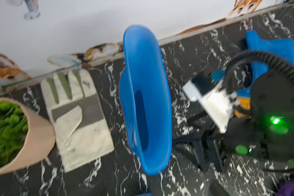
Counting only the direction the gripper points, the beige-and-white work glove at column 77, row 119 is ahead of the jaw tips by 0.291 meters.
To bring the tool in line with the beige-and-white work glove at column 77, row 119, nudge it left.
